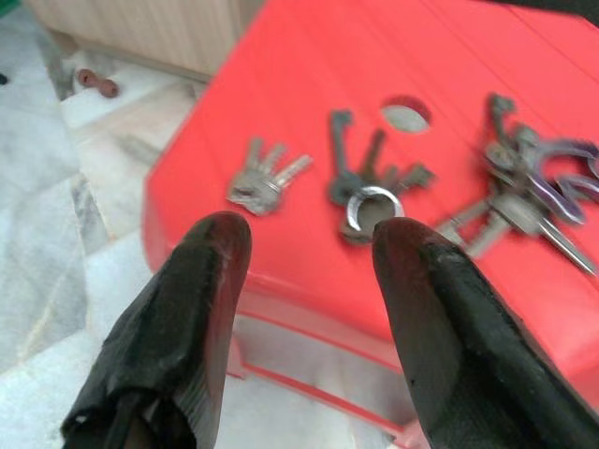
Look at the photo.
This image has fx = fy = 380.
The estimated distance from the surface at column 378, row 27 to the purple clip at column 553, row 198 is 15.5 cm.
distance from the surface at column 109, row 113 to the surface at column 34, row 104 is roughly 20.4 cm
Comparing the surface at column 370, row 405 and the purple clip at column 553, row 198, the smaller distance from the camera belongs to the purple clip at column 553, row 198.
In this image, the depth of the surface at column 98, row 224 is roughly 72.3 cm.
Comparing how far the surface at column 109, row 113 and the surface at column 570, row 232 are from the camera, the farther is the surface at column 109, row 113.
